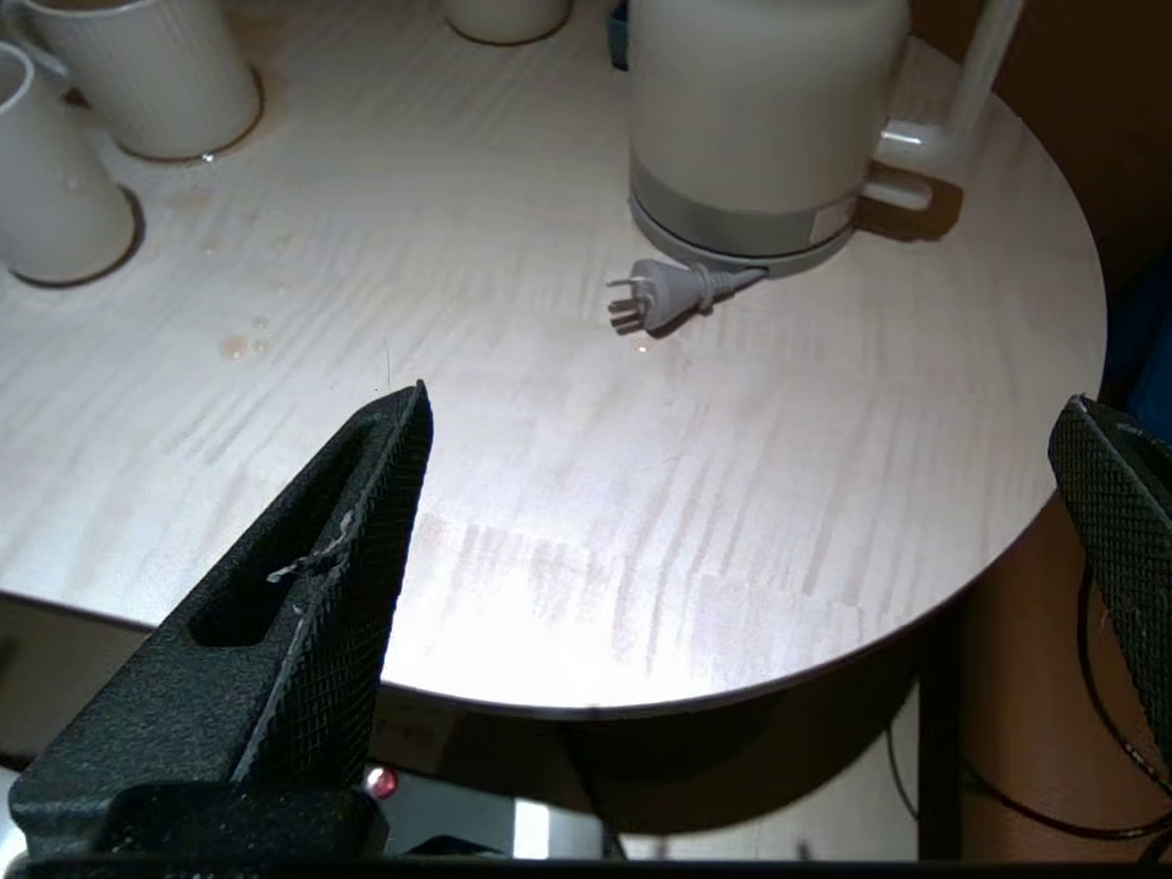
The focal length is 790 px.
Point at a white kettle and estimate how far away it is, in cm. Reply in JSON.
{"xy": [763, 75], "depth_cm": 32.9}
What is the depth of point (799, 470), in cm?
37.1
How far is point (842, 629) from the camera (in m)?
0.335
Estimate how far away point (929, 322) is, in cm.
42.7
